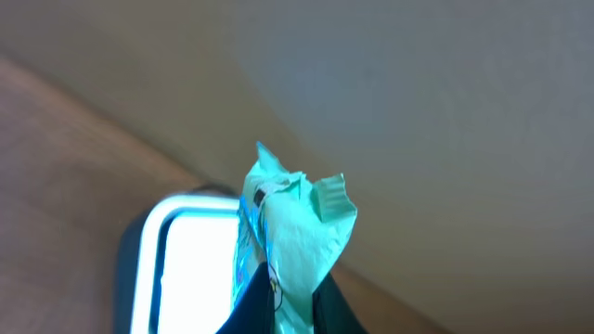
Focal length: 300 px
The camera is separated from pixel (29, 305) by 0.194 metres.
The camera is separated from pixel (419, 134) by 0.226 metres.
The camera is separated from pixel (187, 153) by 0.297 metres.
The camera is separated from pixel (493, 248) by 0.325 metres.
The camera is separated from pixel (36, 161) by 0.226 metres.
The camera is separated from pixel (150, 43) by 0.207 metres.
